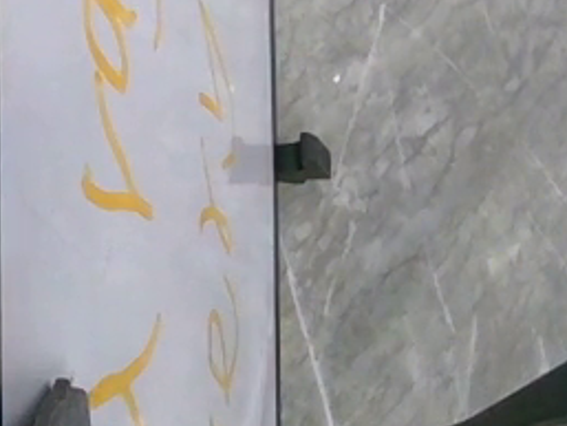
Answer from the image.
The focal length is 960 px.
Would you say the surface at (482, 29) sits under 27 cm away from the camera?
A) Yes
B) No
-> B)
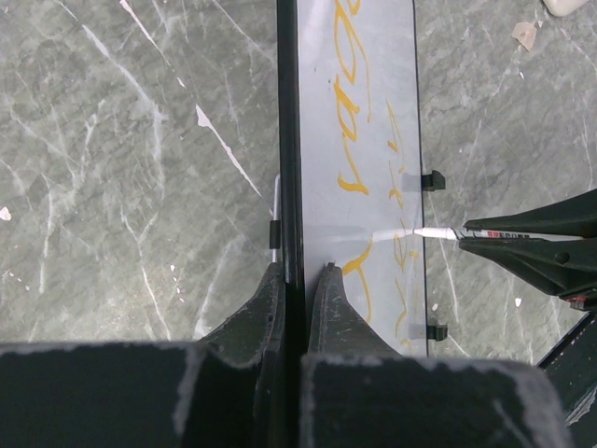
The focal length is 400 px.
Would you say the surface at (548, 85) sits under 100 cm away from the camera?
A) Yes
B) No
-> A)
